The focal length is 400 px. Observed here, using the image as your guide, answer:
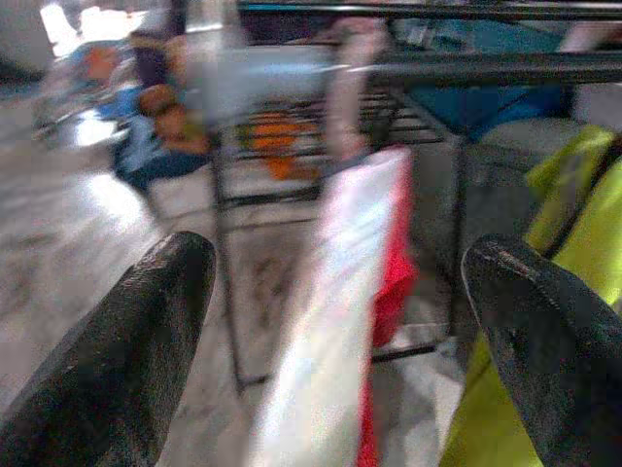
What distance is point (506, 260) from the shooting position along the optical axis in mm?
80

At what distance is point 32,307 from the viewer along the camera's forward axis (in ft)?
3.378

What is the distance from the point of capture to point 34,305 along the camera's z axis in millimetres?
1040

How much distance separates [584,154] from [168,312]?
34.6cm

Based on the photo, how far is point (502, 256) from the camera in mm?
82

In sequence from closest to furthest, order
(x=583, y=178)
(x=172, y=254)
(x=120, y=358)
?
(x=120, y=358) → (x=172, y=254) → (x=583, y=178)

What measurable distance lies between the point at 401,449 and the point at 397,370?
173mm

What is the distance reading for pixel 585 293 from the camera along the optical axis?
0.067 meters

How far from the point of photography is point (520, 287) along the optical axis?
0.075m

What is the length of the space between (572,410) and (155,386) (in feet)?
0.226

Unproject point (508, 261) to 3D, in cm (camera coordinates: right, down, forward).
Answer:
(4.0, 0.5, 7.9)

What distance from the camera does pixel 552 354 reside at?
67 millimetres

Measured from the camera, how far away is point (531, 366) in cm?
7.3

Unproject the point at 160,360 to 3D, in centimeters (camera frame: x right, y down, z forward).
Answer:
(-2.7, 2.2, 6.9)

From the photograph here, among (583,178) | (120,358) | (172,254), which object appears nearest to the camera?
(120,358)

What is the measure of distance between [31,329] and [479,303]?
1165 millimetres

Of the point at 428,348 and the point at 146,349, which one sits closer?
the point at 146,349

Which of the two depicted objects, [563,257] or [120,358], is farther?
[563,257]

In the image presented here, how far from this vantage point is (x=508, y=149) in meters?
0.844

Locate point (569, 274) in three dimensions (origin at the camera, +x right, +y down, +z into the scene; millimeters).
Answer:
(47, 7, 72)

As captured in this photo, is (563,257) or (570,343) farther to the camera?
(563,257)

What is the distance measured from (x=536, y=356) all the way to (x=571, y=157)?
311mm

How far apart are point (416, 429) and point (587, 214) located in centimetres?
70.4
